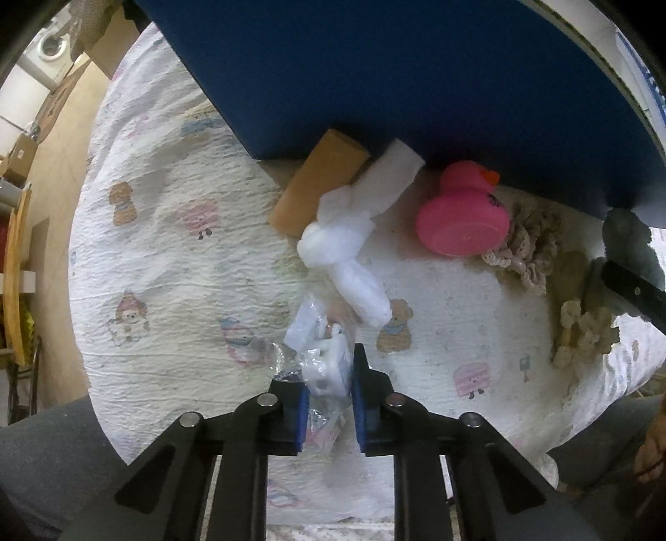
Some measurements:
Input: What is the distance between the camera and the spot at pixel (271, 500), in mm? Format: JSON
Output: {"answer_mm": 110}
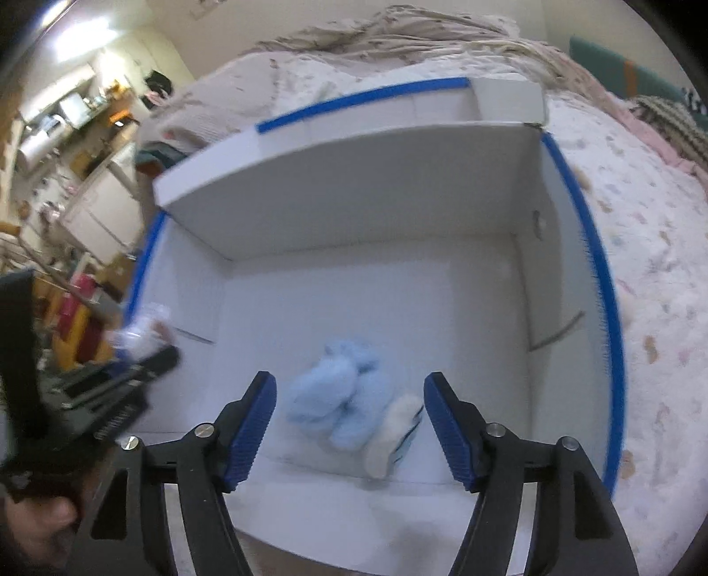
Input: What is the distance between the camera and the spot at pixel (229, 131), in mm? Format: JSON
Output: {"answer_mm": 464}
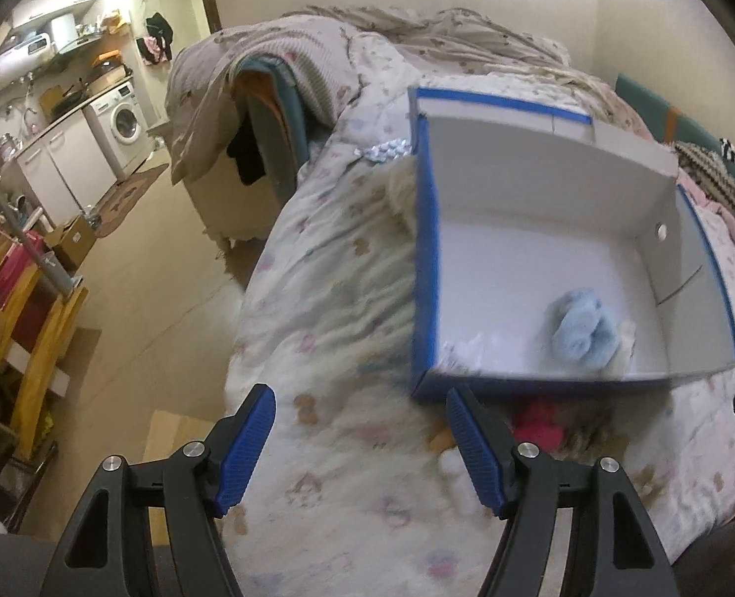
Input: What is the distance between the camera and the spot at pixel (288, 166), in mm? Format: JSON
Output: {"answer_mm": 518}
